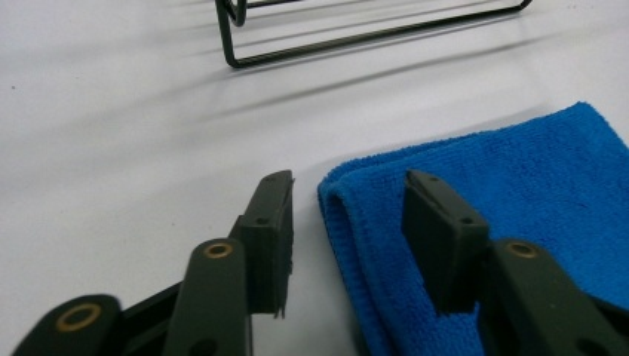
Question: closer one? the cloth @ x=519, y=171 / the point at x=390, y=297
[A] the point at x=390, y=297
[B] the cloth @ x=519, y=171
Answer: [A] the point at x=390, y=297

Question: dist the point at x=266, y=150 to the cloth @ x=519, y=171?
[A] 11.2cm
[B] 5.6cm
[C] 8.0cm
Answer: [A] 11.2cm

Question: I'd like the distance from the camera to the point at x=266, y=150.
[A] 14.1cm
[B] 7.8cm
[C] 46.1cm
[D] 25.5cm
Answer: [A] 14.1cm

Question: Which is farther from the spot the photo was taken from, the point at x=290, y=48 or the point at x=285, y=135?
[A] the point at x=290, y=48
[B] the point at x=285, y=135
Answer: [A] the point at x=290, y=48

Question: What depth does the camera see the point at x=168, y=202 at?
[A] 12.5cm
[B] 27.2cm
[C] 5.7cm
[D] 59.2cm
Answer: [A] 12.5cm

Question: Which is farther away in this picture, the point at x=276, y=17 or the point at x=149, y=266?
[A] the point at x=276, y=17
[B] the point at x=149, y=266
Answer: [A] the point at x=276, y=17

